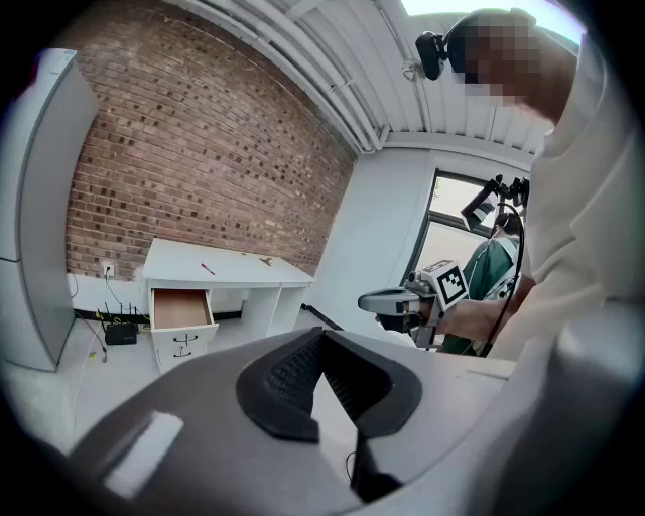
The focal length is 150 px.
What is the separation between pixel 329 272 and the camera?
2.316m

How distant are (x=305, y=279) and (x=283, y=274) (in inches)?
8.49

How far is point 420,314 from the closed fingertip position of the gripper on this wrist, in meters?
0.212

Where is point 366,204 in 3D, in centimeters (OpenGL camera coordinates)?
(64.0, 74.6, -209.9)

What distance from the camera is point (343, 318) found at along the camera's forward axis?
2.069 metres

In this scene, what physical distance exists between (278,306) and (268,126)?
1810mm

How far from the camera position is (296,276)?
1.351 m

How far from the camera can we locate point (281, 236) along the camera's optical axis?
5.622 feet

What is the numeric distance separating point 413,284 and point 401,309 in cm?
6.0

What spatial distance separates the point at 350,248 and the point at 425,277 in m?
1.945

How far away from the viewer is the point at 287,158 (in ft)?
4.650

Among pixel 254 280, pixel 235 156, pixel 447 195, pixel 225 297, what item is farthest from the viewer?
pixel 447 195

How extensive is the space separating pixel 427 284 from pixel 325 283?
2.142 m

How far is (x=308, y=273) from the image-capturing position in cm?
233.3

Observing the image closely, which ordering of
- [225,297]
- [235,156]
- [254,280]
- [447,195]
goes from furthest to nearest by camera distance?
1. [447,195]
2. [225,297]
3. [235,156]
4. [254,280]

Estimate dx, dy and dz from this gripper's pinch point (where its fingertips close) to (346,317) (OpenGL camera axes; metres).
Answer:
(0.331, -0.837, -1.934)

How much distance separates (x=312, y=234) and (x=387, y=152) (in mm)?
1727

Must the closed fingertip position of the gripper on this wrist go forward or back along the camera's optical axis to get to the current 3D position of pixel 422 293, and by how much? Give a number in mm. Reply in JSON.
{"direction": "forward", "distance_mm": 119}

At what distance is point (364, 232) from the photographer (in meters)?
2.070

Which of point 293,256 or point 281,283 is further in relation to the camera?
point 293,256

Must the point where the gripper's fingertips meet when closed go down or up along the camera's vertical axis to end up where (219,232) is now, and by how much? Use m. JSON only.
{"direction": "up", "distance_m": 0.255}

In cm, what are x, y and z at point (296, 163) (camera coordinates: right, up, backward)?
(-28.1, 101.2, -151.8)

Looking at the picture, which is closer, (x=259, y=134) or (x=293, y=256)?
(x=259, y=134)

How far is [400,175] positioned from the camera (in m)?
1.839

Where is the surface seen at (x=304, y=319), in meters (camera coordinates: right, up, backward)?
(-0.247, -0.922, -2.052)

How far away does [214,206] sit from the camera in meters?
1.074

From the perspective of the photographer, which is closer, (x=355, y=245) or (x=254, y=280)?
(x=254, y=280)
